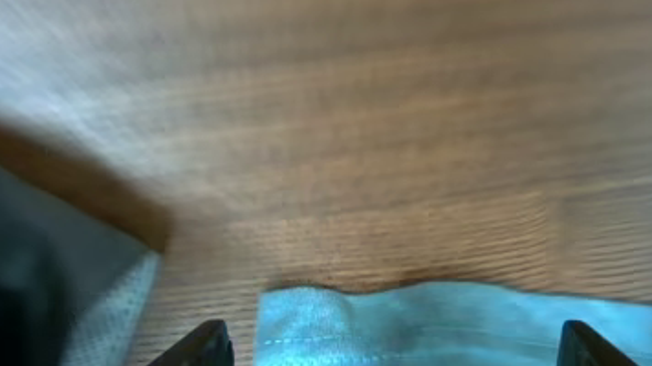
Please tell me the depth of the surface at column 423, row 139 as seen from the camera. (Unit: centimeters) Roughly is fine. 16cm
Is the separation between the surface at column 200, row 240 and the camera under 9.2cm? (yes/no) no
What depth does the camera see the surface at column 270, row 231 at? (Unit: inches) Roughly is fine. 7in
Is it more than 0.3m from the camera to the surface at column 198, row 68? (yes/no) no
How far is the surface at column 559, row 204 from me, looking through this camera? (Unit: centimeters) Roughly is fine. 16cm
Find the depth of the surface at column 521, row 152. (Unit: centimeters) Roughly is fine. 16cm
